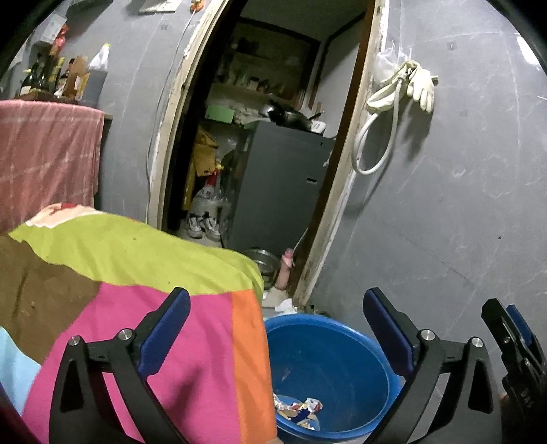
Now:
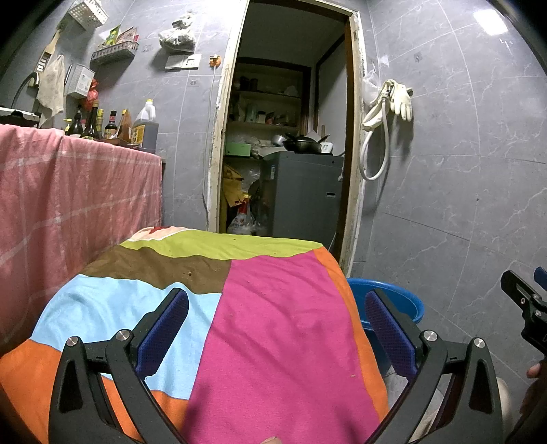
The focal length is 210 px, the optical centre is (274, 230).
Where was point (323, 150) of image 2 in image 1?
[313, 129]
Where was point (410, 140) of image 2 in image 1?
[424, 137]
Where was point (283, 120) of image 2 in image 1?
[276, 90]
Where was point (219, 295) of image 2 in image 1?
[37, 369]
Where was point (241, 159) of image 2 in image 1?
[221, 125]
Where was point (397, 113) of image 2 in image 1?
[415, 99]
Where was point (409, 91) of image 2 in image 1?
[434, 80]
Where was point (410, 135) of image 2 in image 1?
[424, 130]
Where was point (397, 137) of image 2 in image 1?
[406, 130]
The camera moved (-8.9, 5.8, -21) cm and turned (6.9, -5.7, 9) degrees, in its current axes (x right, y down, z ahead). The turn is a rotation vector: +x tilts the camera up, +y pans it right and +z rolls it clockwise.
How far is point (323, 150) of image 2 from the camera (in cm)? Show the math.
Same point in image 1: (313, 129)
Lens distortion: too large to triangulate
Estimated depth ≈ 157.5 cm
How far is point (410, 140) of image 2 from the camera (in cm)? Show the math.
Same point in image 1: (424, 137)
Lens distortion: too large to triangulate
Estimated depth ≈ 74.1 cm
